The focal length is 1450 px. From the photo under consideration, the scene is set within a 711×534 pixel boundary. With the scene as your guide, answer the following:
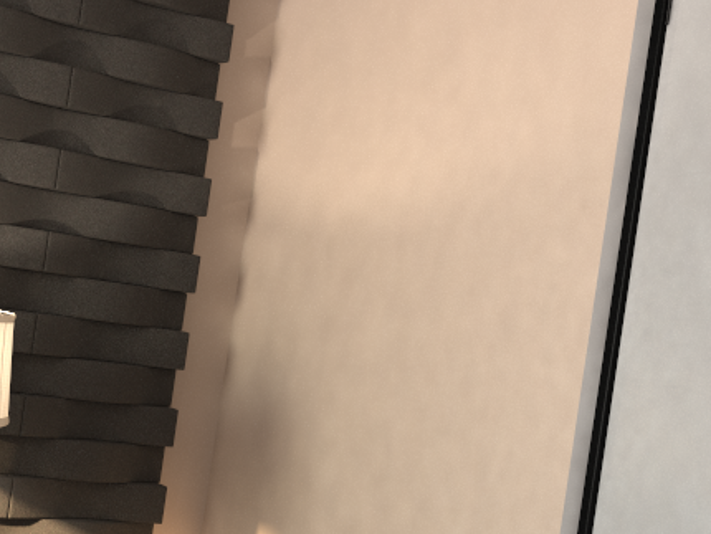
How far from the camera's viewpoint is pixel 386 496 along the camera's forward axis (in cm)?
319

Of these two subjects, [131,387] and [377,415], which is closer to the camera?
[377,415]

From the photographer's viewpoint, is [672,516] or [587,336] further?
[587,336]

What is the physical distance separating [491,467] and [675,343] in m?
0.51

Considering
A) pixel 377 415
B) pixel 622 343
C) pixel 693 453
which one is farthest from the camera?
pixel 377 415

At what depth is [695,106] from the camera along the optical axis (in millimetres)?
2602

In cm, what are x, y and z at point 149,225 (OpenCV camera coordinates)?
(-51, -10, 372)

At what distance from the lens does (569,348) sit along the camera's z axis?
2.72m

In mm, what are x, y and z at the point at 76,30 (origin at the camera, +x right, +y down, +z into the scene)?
(-667, -569, 3640)

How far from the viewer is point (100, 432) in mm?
3712

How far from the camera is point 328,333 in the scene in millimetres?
3506

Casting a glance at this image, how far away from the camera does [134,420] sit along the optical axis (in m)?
3.74

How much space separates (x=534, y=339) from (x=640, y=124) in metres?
0.46

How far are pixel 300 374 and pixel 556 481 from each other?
1.04 m

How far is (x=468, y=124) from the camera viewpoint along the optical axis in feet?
10.2

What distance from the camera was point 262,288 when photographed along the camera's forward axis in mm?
3828

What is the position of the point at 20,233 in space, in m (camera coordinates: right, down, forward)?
(-0.79, -0.08, 3.56)

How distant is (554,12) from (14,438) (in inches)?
66.3

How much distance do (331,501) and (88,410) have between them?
0.71 meters

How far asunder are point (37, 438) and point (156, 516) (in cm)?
37

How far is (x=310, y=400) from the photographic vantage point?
3.53 m

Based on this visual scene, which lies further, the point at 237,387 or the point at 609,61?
the point at 237,387

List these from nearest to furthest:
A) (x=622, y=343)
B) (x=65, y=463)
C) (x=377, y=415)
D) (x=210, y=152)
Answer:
(x=622, y=343), (x=377, y=415), (x=65, y=463), (x=210, y=152)
